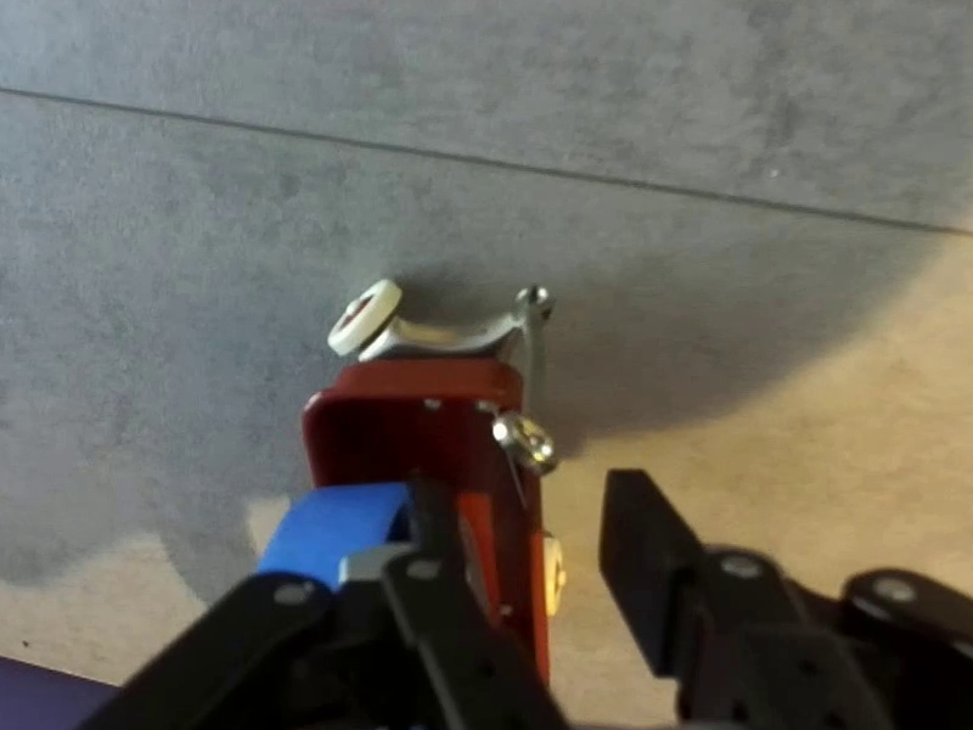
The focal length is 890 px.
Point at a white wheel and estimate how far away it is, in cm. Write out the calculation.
Position in the image: (373, 307)
Endpoints: (332, 350), (397, 285)
Size in the image = sqrt((397 - 332)^2 + (350 - 285)^2) = 92 px
True size: about 2.1 cm
Distance = focal length * true size / size in the image = 890 * 2.1 / 92 = 20.3 cm
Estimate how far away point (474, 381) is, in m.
0.180
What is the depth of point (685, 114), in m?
0.177
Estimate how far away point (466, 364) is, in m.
0.186
